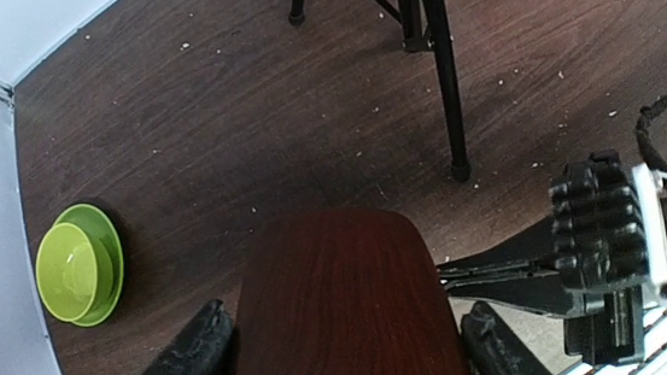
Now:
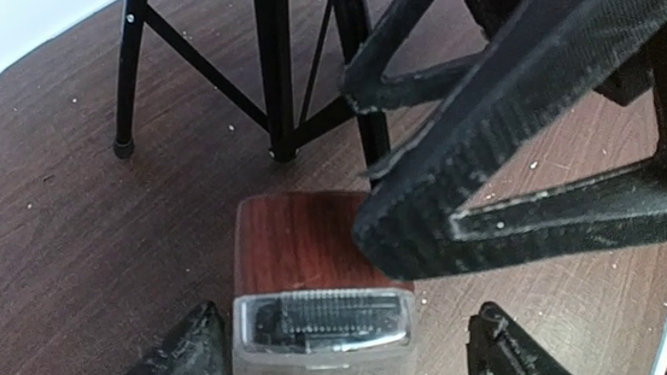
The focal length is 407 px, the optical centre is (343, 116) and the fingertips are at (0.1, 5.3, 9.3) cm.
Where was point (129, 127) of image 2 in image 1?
[301, 3]
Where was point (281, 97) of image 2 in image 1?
[411, 10]
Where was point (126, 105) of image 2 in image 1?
out of view
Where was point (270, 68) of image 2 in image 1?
out of view
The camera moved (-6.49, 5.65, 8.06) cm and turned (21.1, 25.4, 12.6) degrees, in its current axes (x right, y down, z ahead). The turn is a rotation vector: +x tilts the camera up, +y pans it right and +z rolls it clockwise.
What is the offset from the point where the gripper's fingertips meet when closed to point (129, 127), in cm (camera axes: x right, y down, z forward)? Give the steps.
In image 1: (301, 3)
Lens distortion: noticeable, but triangulation still works here
With the camera's turn undone = (301, 3) rotated by (-21.1, -25.4, -12.6) degrees = (89, 187)
Disparity in y = 187 - 127 = 60 px
Pixels from centre = 187 - 116 = 71 px
Depth = (focal length · move down - pixels from centre · move ahead) / disparity = (407 · 5.65 - 71 · 8.06) / 60 = (2299.55 - 572.26) / 60 = 1727.29 / 60 = 28.8 cm
Right of the camera ≈ -16.7 cm
Down from the camera ≈ 0.8 cm
Offset = (right, down, depth) - fingertips = (-16.7, 0.8, 28.8) - (0.1, 5.3, 9.3) = (-16.8, -4.5, 19.5) cm
Between the fingers? no
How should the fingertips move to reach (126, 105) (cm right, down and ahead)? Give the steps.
In image 1: out of view, so can't triangulate
Depth ≈ 26.7 cm
Right of the camera ≈ -15.8 cm
Down from the camera ≈ -0.8 cm
Offset = (right, down, depth) - fingertips = (-15.8, -0.8, 26.7) - (0.1, 5.3, 9.3) = (-15.9, -6.1, 17.4) cm
Between the fingers? no
